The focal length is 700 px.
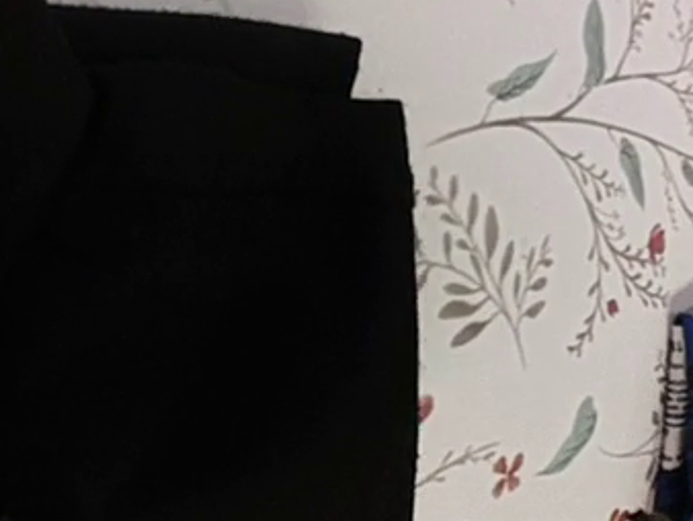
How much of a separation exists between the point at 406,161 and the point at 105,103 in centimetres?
5.7

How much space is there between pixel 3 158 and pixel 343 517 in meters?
0.09

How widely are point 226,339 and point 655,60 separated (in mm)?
163

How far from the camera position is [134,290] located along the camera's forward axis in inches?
4.10

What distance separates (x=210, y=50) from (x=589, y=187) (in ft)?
0.37

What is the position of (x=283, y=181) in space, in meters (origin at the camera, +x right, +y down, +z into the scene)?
(-0.011, -0.013, 0.117)

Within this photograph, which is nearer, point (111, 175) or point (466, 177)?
point (111, 175)

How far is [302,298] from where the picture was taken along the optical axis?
0.12 m

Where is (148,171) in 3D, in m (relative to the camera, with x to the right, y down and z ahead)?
(-0.030, -0.013, 0.104)

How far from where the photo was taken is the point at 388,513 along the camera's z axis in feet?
0.45

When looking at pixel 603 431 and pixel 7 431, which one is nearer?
pixel 7 431

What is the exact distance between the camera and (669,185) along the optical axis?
0.680 ft

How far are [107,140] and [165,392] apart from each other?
0.04m

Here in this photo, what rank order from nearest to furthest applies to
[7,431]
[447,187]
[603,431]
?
[7,431] → [447,187] → [603,431]

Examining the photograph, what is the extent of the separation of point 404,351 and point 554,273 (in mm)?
59

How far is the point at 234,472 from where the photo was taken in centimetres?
11.7

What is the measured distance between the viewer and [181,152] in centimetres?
10.6

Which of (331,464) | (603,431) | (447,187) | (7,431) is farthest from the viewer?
(603,431)

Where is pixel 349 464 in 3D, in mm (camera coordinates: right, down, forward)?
(1, 39, 130)

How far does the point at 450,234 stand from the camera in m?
0.15

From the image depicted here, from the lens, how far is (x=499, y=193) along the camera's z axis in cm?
15.9

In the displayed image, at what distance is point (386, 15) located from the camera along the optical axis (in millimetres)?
136
